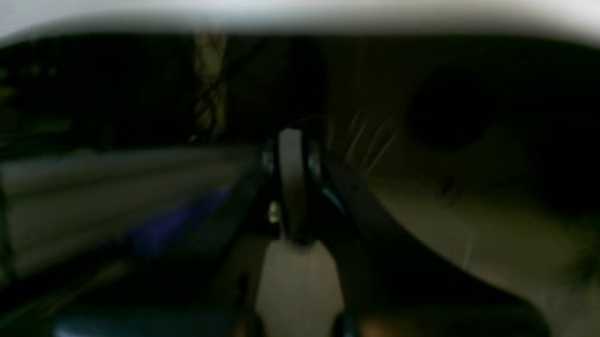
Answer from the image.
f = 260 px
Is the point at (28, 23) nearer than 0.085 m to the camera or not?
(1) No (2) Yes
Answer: 1
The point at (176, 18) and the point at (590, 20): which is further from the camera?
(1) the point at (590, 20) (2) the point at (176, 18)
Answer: 2
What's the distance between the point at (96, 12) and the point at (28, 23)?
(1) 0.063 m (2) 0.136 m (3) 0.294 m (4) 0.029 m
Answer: 1
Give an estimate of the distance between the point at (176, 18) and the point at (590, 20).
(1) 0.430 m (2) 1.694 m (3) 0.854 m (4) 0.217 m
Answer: 4
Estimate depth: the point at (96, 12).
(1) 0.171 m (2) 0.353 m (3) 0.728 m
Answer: 1
